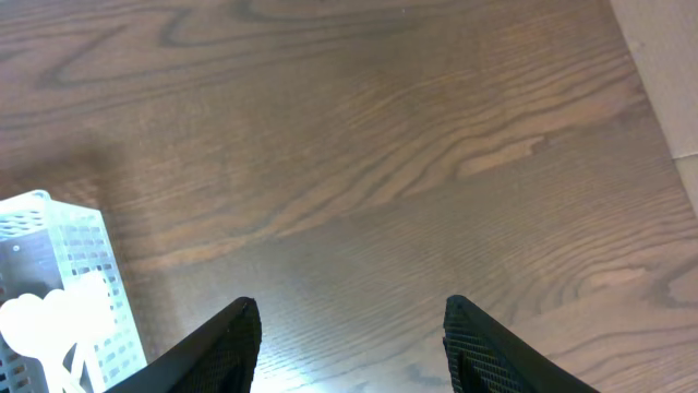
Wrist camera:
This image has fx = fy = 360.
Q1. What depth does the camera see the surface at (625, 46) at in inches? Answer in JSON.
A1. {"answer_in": 17.9}

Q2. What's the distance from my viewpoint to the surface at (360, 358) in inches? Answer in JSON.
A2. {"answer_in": 15.4}

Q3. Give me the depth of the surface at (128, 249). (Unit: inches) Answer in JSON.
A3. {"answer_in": 15.0}

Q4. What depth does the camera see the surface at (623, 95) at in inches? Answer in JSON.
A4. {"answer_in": 17.6}

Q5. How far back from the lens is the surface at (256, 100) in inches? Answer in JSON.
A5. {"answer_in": 16.1}

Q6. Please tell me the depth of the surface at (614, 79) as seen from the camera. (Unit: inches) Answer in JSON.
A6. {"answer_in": 17.6}

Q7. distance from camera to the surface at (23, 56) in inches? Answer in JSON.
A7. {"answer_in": 15.5}

